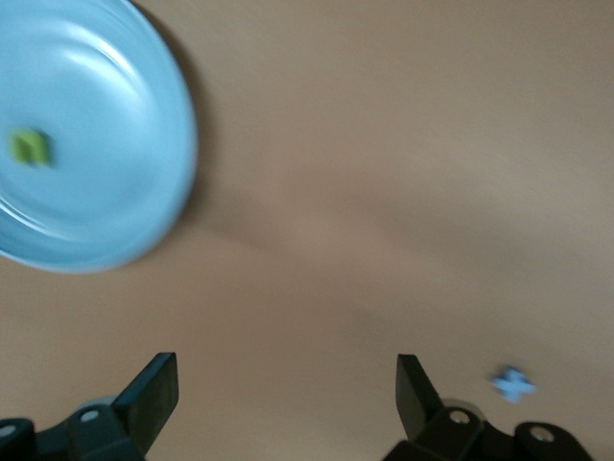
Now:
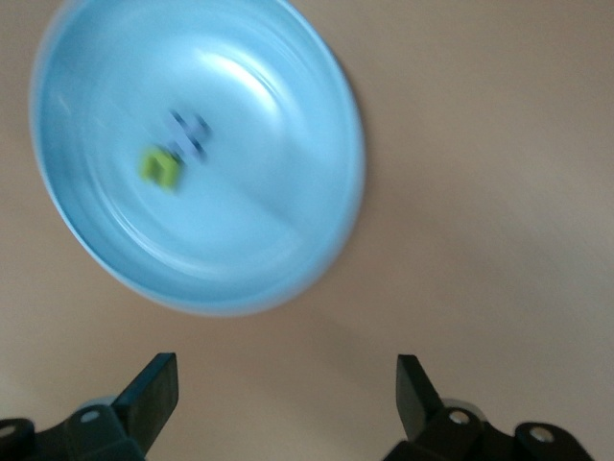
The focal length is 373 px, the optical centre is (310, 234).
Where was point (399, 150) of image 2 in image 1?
[223, 74]
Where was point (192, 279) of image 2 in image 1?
[87, 241]
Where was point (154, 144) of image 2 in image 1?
[14, 125]
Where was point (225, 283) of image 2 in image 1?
[116, 235]
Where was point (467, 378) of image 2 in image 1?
[356, 265]
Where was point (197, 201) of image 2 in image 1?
[70, 167]
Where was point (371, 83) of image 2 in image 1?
[181, 24]
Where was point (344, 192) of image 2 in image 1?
[183, 118]
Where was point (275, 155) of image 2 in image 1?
[122, 106]
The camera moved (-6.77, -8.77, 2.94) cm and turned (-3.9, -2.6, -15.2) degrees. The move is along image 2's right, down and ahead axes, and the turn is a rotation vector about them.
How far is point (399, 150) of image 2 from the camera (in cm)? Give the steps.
In image 1: (223, 74)
Lens distortion: small
Without the rotation = (223, 74) rotated by (3.9, 2.6, 15.2) degrees = (287, 29)
Disparity in y = 29 − 150 = -121 px
Pixels from centre = 29 − 234 = -205 px
Depth = (focal length × move down − pixels from centre × move ahead) / disparity = (373 × (-8.77) − (-205) × 2.94) / (-121) = (-3271.21 − (-602.7)) / (-121) = -2668.51 / (-121) = 22.1 cm
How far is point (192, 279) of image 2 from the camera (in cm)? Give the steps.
In image 1: (87, 241)
Lens distortion: small
Without the rotation = (87, 241) rotated by (3.9, 2.6, 15.2) degrees = (117, 161)
Disparity in y = 161 − 279 = -118 px
Pixels from centre = 161 − 234 = -73 px
Depth = (focal length × move down − pixels from centre × move ahead) / disparity = (373 × (-8.77) − (-73) × 2.94) / (-118) = (-3271.21 − (-214.62)) / (-118) = -3056.59 / (-118) = 25.9 cm
